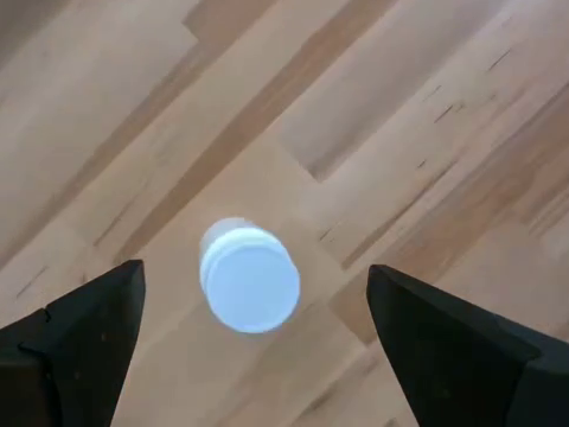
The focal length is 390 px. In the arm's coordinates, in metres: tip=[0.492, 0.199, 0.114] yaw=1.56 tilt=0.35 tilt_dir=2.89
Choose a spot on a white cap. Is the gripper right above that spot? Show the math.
White cap: pixel (250, 281)
Spot straight below the gripper: (247, 267)
Error right in the image ≈ 0.001 m
Error up in the image ≈ -0.005 m
Image right, in the arm's axes = (cos(yaw), sin(yaw)) = (cos(1.56), sin(1.56)) = (0.011, 1.000)
Image up, in the arm's axes = (-sin(yaw), cos(yaw)) = (-1.000, 0.011)
Move = error right · image right + error up · image up = 0.001 · (0.011, 1.000) + (-0.005) · (-1.000, 0.011) = (0.005, 0.001) m
New position = tip + move = (0.492, 0.199) + (0.005, 0.001) = (0.497, 0.200) m
Length of the move = √(0.005² + 0.001²) = 0.005 m
Lined up (within 0.02 m)? 0.005 < 0.02, so yes
